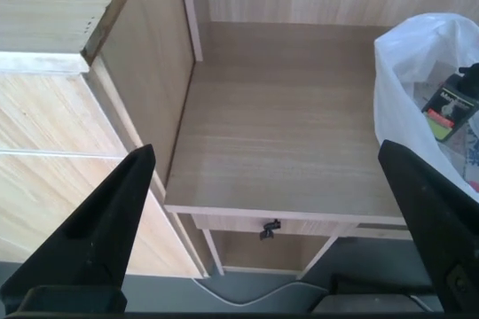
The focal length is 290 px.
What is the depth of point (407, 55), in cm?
50.4
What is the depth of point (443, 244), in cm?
8.9
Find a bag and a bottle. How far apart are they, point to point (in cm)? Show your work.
Bag: at (436, 43), depth ≈ 49.1 cm
Bottle: at (462, 96), depth ≈ 41.6 cm
Offset in the image plane ≈ 10.8 cm
Depth offset = 49.1 - 41.6 = 7.5 cm
Total distance = √(offset in the image plane² + depth offset²) = √(10.8² + 7.5²) = 13.1 cm
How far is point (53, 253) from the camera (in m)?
0.076
